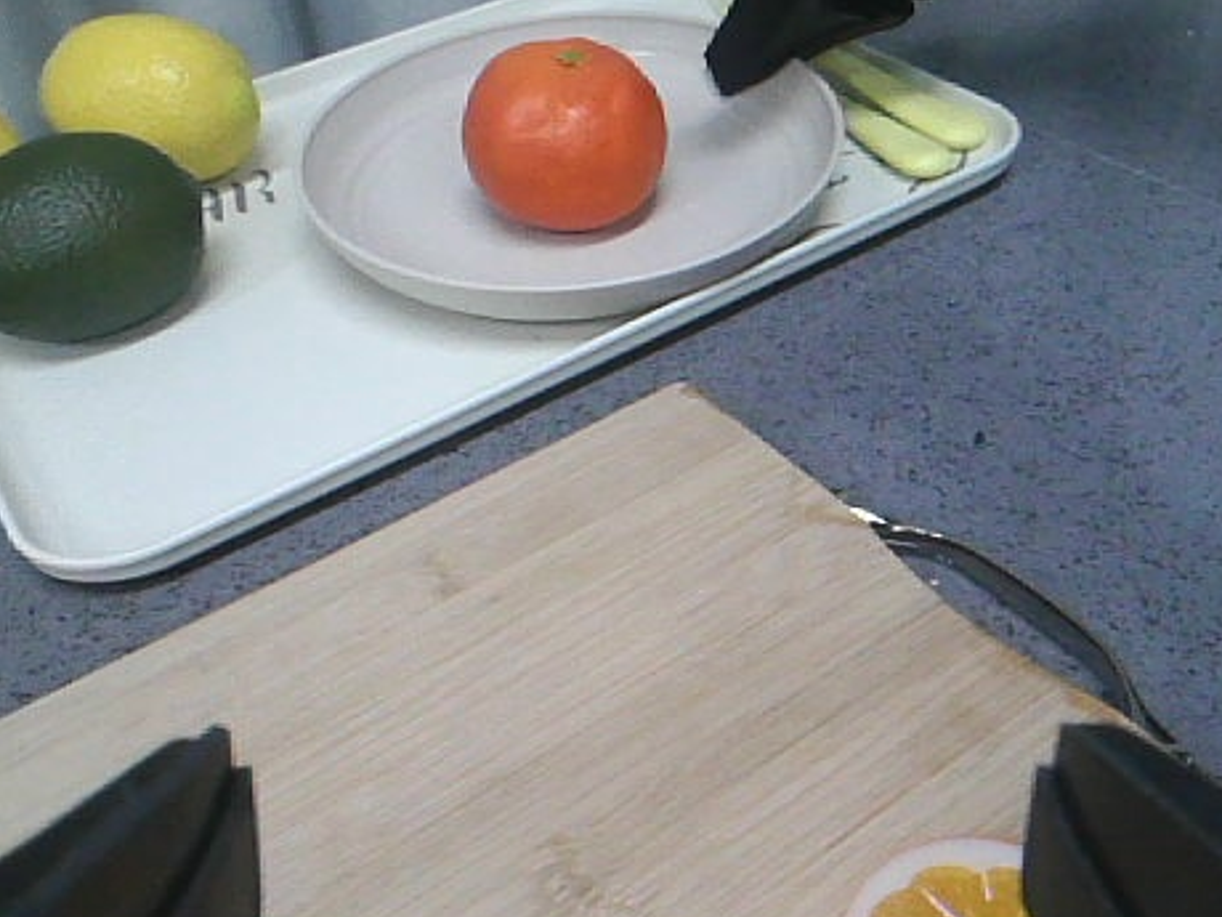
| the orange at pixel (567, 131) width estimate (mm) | 69 |
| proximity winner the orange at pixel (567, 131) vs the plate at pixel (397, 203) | orange |
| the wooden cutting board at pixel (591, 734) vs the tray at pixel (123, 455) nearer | wooden cutting board |
